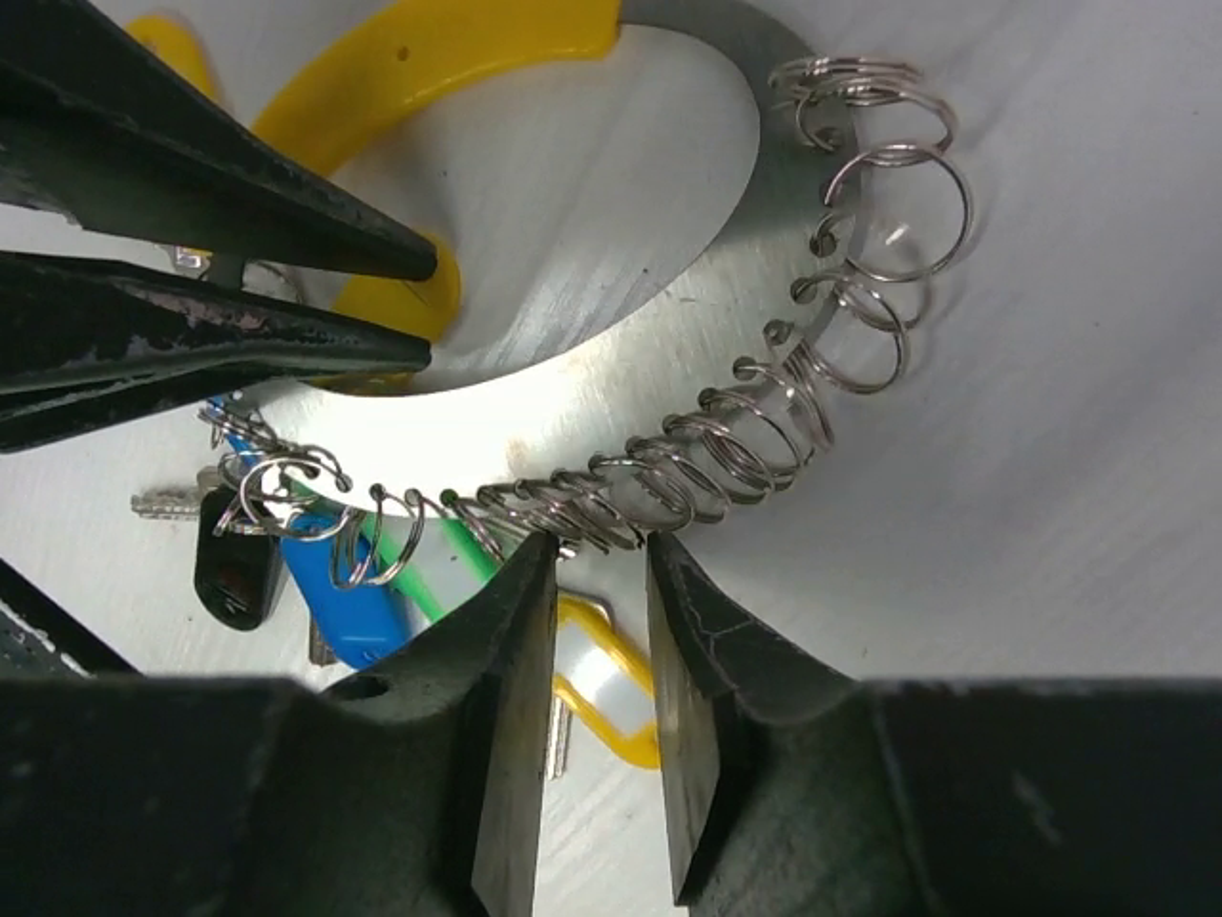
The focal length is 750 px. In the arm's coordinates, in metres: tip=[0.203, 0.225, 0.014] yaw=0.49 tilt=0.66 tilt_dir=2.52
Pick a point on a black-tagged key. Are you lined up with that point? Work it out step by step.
Black-tagged key: at (235, 564)
Where the gripper would land if lowered vertically: (605, 541)
Offset right in the picture: about -0.098 m
Offset up in the picture: about -0.019 m
Picture right, in the arm's axes = (cos(yaw), sin(yaw)) = (cos(0.49), sin(0.49)) = (0.882, 0.471)
Picture up, in the arm's axes = (-sin(yaw), cos(yaw)) = (-0.471, 0.882)
Move = offset right * picture right + offset up * picture up = -0.098 * (0.882, 0.471) + (-0.019) * (-0.471, 0.882) = (-0.077, -0.063) m
New position = tip + move = (0.203, 0.225) + (-0.077, -0.063) = (0.126, 0.162) m
Distance to move = sqrt((-0.077)^2 + (-0.063)^2) = 0.099 m
Lined up (within 0.02 m)? 0.099 >= 0.02, so no
